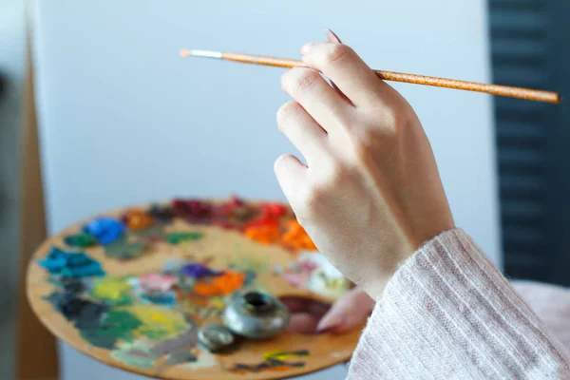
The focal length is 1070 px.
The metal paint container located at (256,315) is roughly 4.7 cm across.
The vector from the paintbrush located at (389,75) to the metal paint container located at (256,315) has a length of 22.0 cm.
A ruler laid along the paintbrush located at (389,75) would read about 21.3 cm.
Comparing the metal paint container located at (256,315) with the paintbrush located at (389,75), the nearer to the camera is the paintbrush.
